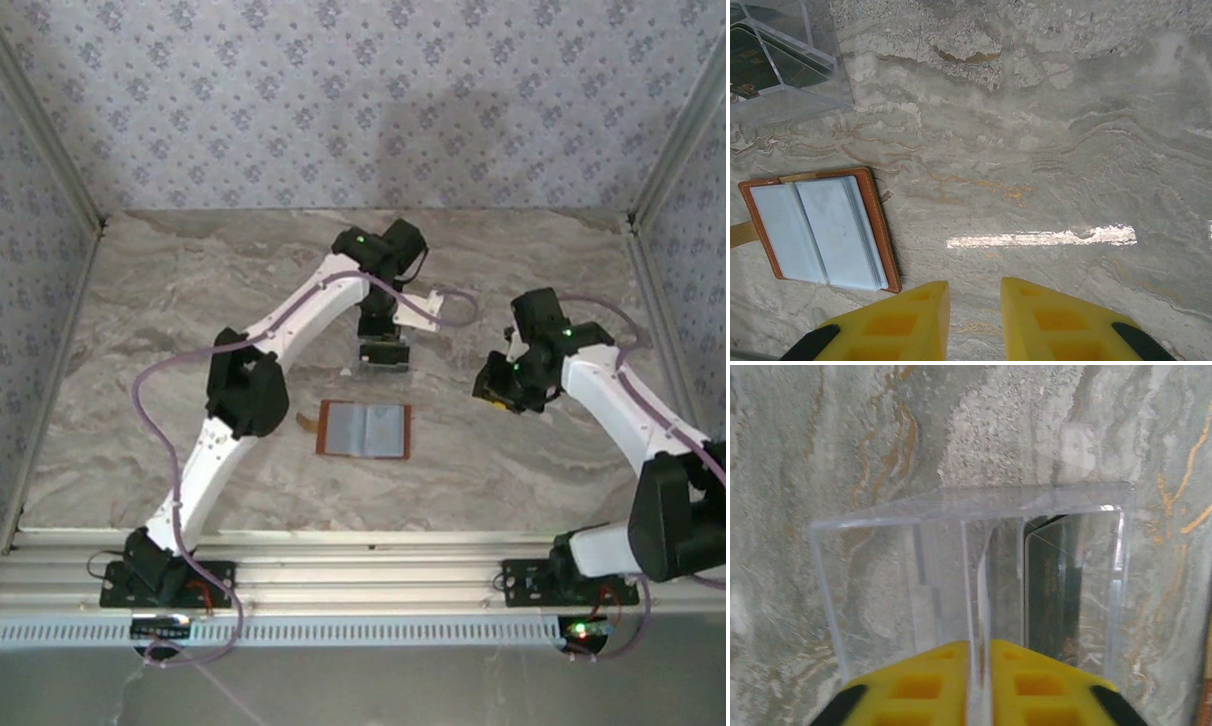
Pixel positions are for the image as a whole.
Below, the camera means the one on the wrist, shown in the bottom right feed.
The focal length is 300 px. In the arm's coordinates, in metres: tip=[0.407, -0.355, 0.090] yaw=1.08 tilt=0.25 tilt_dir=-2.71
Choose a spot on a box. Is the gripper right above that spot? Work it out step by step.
Box: at (881, 591)
Going straight down, the gripper lands at: (1002, 581)
Error right in the image ≈ -0.070 m
Error up in the image ≈ -0.014 m
Image right, in the arm's axes = (cos(yaw), sin(yaw)) = (cos(1.08), sin(1.08)) = (0.471, 0.882)
Image up, in the arm's axes = (-sin(yaw), cos(yaw)) = (-0.882, 0.471)
Move = error right × image right + error up × image up = -0.070 × (0.471, 0.882) + (-0.014) × (-0.882, 0.471) = (-0.021, -0.068) m
Target = tip + move = (0.407, -0.355) + (-0.021, -0.068) = (0.386, -0.423) m
Distance to move = √((-0.021)² + (-0.068)²) = 0.071 m
Lined up (within 0.02 m)? 0.071 ≥ 0.02, so no
